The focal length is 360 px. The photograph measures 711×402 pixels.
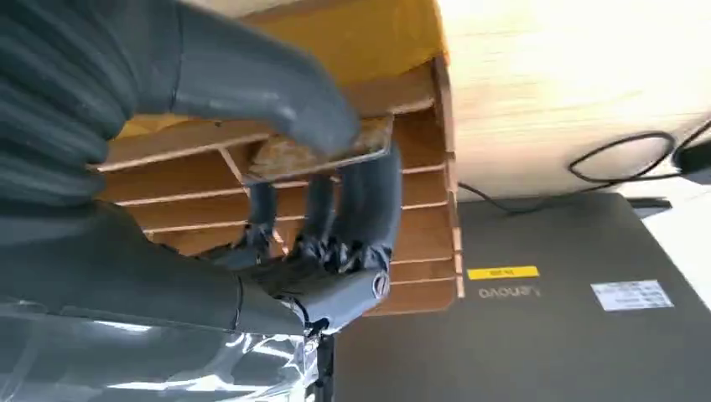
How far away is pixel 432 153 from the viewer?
0.569 feet

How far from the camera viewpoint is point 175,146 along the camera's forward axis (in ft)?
0.567

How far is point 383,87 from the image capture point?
160 millimetres

